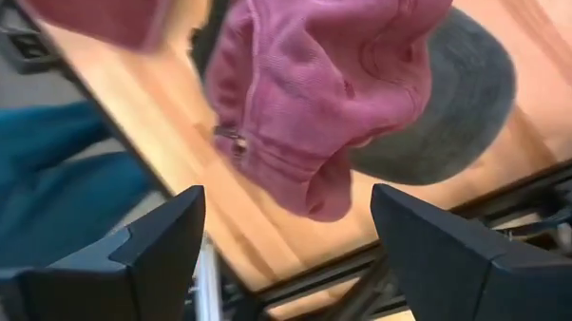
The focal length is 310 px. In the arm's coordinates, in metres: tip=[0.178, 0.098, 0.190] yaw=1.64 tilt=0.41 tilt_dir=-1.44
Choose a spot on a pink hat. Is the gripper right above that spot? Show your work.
Pink hat: at (317, 78)
Where the gripper would land: (367, 96)
Error right in the picture ≈ -0.007 m
Error up in the picture ≈ 0.037 m
Picture right, in the arm's axes = (cos(yaw), sin(yaw)) = (cos(1.64), sin(1.64)) = (-0.069, 0.998)
Picture up, in the arm's axes = (-sin(yaw), cos(yaw)) = (-0.998, -0.069)
Move = error right × picture right + error up × picture up = -0.007 × (-0.069, 0.998) + 0.037 × (-0.998, -0.069) = (-0.036, -0.010) m
Goal = tip + move = (0.178, 0.098) + (-0.036, -0.010) = (0.142, 0.088) m
Length of the move = √((-0.036)² + (-0.010)²) = 0.037 m
Lined up (within 0.02 m)? 0.037 ≥ 0.02, so no
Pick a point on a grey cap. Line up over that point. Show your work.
Grey cap: at (416, 156)
Where the gripper would land: (367, 96)
Error right in the picture ≈ 0.046 m
Error up in the picture ≈ -0.035 m
Picture right, in the arm's axes = (cos(yaw), sin(yaw)) = (cos(1.64), sin(1.64)) = (-0.069, 0.998)
Picture up, in the arm's axes = (-sin(yaw), cos(yaw)) = (-0.998, -0.069)
Move = error right × picture right + error up × picture up = 0.046 × (-0.069, 0.998) + (-0.035) × (-0.998, -0.069) = (0.032, 0.048) m
Goal = tip + move = (0.178, 0.098) + (0.032, 0.048) = (0.210, 0.146) m
Length of the move = √(0.032² + 0.048²) = 0.058 m
Lined up before moving (within 0.02 m)? 0.058 ≥ 0.02, so no
